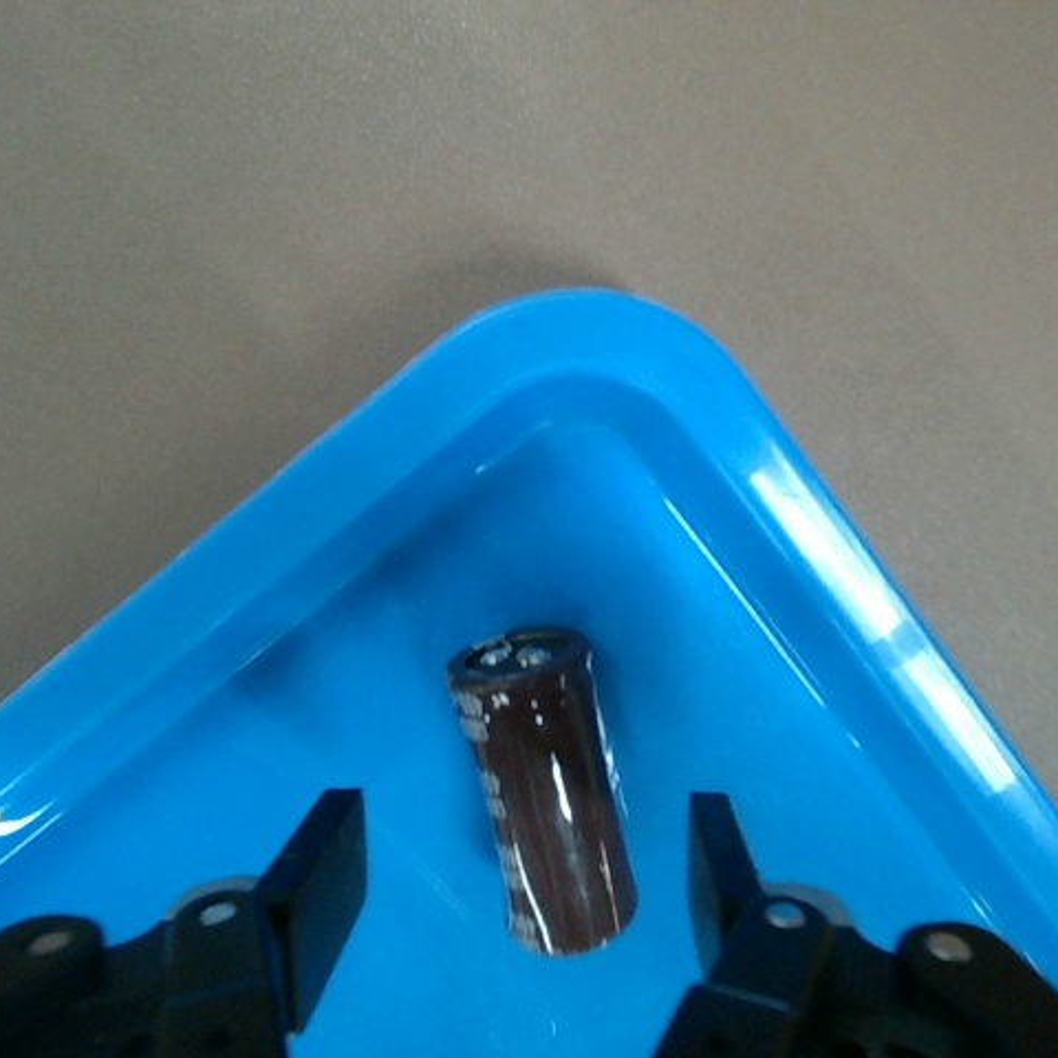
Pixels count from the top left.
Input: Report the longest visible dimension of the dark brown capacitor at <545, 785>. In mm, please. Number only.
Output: 65
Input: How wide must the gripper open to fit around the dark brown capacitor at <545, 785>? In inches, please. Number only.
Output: 1.0
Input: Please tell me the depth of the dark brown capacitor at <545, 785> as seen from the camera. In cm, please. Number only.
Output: 16.2
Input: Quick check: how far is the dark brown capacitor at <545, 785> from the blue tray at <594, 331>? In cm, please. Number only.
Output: 8.4
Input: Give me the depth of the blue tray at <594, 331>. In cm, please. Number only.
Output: 14.3
